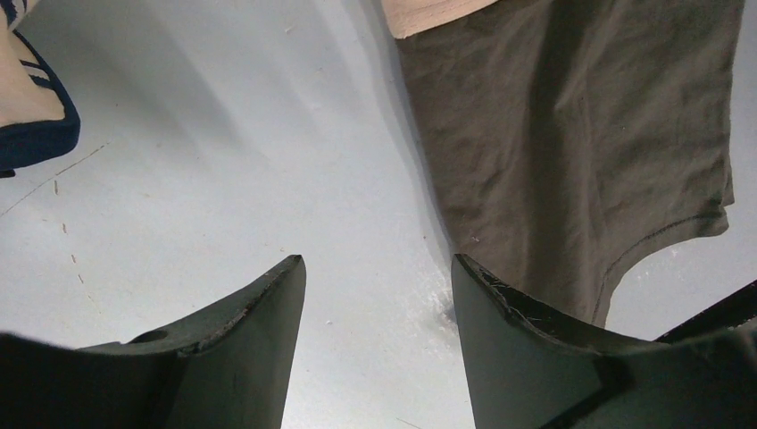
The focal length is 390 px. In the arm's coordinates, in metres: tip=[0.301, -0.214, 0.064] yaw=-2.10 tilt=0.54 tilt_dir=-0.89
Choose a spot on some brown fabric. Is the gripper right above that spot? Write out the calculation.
Brown fabric: pixel (569, 91)
Going straight down, the gripper lands at: (356, 213)
Gap right in the picture ≈ 0.110 m
Gap up in the picture ≈ 0.059 m
Picture right, in the arm's axes = (cos(yaw), sin(yaw)) = (cos(-2.10), sin(-2.10)) = (-0.505, -0.863)
Picture up, in the arm's axes = (-sin(yaw), cos(yaw)) = (0.863, -0.505)
Move = gap right · picture right + gap up · picture up = 0.110 · (-0.505, -0.863) + 0.059 · (0.863, -0.505) = (-0.005, -0.125) m
New position = tip + move = (0.301, -0.214) + (-0.005, -0.125) = (0.296, -0.339) m
Length of the move = √((-0.005)² + (-0.125)²) = 0.125 m
Lined up (within 0.02 m)? 0.125 ≥ 0.02, so no
